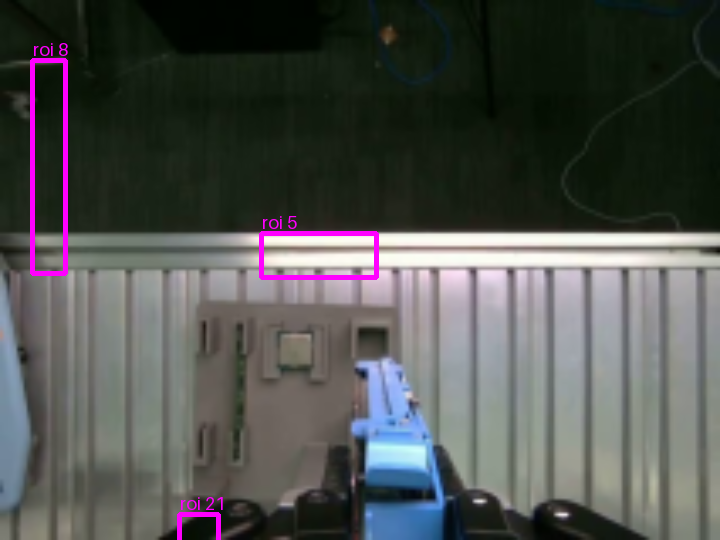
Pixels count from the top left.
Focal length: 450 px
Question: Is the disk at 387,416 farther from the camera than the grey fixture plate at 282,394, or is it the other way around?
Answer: grey fixture plate

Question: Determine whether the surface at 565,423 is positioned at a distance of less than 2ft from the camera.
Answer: Yes

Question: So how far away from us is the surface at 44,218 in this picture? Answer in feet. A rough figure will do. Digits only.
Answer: 4

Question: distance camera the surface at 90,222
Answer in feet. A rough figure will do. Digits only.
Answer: 4

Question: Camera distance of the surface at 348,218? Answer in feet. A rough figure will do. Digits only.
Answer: 4

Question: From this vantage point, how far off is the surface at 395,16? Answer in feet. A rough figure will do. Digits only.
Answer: 4

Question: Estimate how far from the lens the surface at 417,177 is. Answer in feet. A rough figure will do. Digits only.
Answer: 4

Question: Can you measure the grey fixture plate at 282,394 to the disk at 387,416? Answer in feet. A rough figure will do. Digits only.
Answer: 1

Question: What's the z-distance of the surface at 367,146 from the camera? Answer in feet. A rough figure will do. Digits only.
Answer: 4

